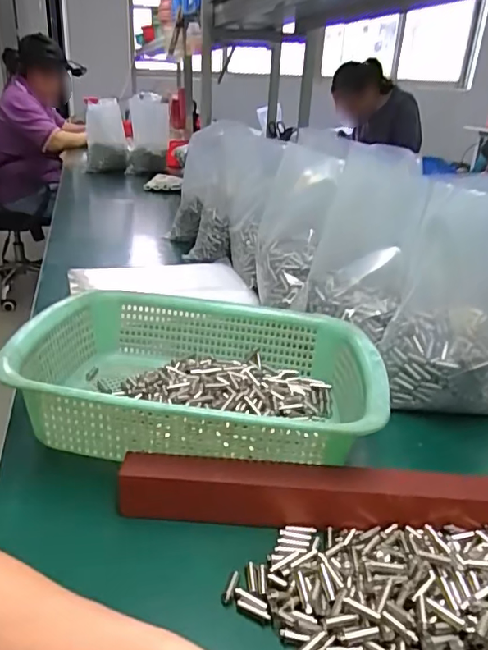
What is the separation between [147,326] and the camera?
1.827 feet

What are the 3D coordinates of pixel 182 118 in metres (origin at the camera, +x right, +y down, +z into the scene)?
(-0.227, -0.759, 1.916)

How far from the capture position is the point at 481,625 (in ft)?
0.85

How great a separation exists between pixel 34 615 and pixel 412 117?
215.5 centimetres

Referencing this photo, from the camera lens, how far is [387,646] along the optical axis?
0.28m

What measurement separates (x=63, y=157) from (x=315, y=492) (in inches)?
95.67

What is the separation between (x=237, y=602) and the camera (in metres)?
0.30

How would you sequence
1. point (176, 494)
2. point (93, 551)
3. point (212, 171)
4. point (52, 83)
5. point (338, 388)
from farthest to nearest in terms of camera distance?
point (52, 83) > point (212, 171) > point (338, 388) > point (93, 551) > point (176, 494)

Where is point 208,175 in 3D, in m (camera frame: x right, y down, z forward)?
(-0.063, -0.265, 0.923)

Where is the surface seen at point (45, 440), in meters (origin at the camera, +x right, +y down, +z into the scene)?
(-0.152, 0.088, 0.392)

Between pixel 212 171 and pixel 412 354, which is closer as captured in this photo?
pixel 412 354

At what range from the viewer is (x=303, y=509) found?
0.36 m

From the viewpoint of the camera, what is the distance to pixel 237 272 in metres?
0.82

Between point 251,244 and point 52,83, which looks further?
point 52,83

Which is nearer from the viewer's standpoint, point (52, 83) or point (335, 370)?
point (335, 370)

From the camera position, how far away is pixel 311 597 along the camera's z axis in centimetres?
30.3

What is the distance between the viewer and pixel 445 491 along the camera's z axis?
358 millimetres

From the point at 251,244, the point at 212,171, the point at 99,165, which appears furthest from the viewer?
the point at 99,165

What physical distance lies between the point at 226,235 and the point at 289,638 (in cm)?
68.2

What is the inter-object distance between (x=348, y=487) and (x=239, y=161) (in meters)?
0.63

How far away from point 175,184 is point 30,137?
111.4 centimetres

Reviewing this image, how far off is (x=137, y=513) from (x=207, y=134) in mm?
680

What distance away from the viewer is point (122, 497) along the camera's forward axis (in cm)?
35.3
